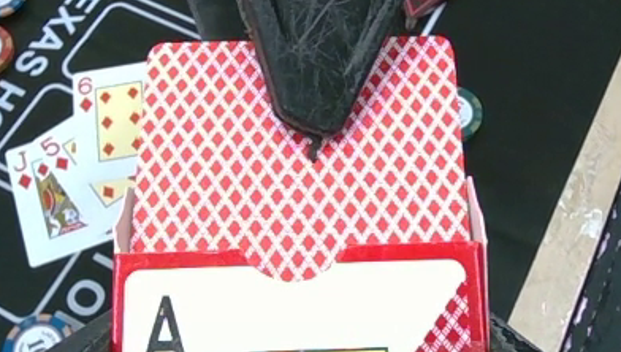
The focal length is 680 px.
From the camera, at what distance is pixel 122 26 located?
0.503 m

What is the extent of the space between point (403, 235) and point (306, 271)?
0.71 inches

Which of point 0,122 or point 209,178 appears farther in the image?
point 0,122

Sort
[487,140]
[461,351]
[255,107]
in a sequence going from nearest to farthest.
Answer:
[461,351] < [255,107] < [487,140]

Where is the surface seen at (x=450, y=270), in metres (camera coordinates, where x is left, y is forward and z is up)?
(-0.024, 0.115, -0.016)

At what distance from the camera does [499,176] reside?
1.441 ft

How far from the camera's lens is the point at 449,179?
123 millimetres

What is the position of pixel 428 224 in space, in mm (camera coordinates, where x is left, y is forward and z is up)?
(-21, 120, -9)

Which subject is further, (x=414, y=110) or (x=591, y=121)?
(x=591, y=121)

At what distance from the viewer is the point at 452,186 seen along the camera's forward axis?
0.403ft

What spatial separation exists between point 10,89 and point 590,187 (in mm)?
399

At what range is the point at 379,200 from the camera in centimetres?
12.2

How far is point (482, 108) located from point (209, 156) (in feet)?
1.188

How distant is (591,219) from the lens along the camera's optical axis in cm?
42.2

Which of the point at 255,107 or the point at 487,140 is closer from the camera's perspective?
the point at 255,107

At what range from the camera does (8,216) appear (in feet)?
1.454

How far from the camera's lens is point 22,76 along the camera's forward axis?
489 mm

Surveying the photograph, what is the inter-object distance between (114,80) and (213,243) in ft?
1.277

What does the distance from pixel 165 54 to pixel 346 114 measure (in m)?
0.040

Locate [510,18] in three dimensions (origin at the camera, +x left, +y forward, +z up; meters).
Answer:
(-0.146, 0.492, 0.114)

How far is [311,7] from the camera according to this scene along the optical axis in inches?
4.81

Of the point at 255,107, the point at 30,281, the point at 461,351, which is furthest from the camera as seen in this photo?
the point at 30,281
